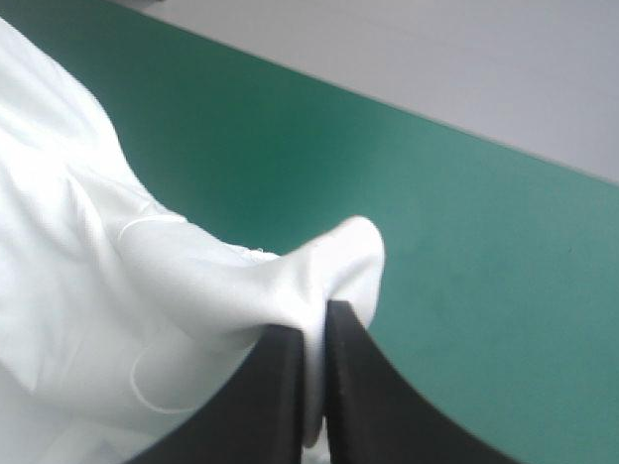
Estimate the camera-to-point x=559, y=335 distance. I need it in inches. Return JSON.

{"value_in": 18.3}

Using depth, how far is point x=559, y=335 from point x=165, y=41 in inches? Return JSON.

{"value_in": 25.2}

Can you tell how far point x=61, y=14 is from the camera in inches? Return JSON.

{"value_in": 29.3}

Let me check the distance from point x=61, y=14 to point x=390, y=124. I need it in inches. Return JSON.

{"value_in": 21.2}

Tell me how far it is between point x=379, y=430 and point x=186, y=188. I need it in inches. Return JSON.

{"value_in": 19.7}

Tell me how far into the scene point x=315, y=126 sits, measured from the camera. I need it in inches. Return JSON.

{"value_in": 24.7}

